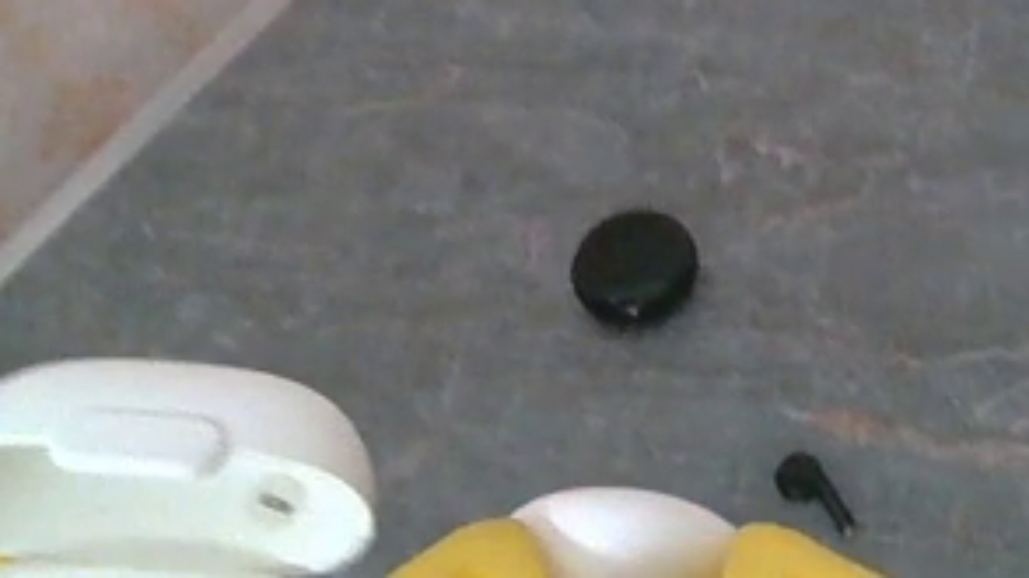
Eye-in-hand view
Prompt: Distance from the black disc at (631, 274) to the white charging case at (159, 495)? (in centimeters)
Response: About 38.0cm

Prompt: Which is more close to camera, the white charging case or the black disc at (631, 274)?
Response: The white charging case

Prompt: Grasp planning: width of the black disc at (631, 274)? (in centimeters)
Response: About 4.6cm

